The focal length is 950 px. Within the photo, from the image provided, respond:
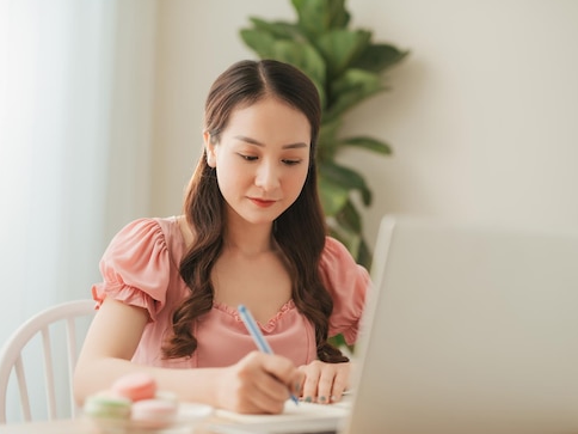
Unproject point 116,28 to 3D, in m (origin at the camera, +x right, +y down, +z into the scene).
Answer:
(-0.57, -0.63, 3.17)

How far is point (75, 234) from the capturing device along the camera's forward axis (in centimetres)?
302

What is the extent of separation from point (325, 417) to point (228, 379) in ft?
0.42

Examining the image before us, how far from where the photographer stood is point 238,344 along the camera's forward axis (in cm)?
159

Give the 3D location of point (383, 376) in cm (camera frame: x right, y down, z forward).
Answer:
(8, 14, 81)

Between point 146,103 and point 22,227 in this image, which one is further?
point 146,103

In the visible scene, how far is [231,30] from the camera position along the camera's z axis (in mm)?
3478

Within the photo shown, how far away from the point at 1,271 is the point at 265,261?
4.21 ft

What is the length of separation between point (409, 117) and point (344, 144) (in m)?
0.23

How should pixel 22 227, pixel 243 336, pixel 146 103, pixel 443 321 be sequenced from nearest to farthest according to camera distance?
pixel 443 321 → pixel 243 336 → pixel 22 227 → pixel 146 103

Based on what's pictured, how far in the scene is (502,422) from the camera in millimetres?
926

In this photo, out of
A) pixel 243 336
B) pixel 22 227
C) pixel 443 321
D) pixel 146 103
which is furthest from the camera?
pixel 146 103

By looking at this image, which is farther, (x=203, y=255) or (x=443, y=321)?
(x=203, y=255)

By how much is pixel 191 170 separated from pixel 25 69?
0.88 metres

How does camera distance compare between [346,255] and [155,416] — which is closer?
[155,416]

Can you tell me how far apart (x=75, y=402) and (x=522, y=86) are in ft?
6.31

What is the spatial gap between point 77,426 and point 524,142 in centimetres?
216

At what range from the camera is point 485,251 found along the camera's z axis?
846mm

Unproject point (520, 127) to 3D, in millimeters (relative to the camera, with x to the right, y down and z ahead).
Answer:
(707, -274, 2896)

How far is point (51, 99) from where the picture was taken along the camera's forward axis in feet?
9.52

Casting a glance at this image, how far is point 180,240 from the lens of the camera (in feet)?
5.45

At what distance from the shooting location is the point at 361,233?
314 centimetres

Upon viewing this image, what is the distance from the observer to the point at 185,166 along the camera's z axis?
3.51 m
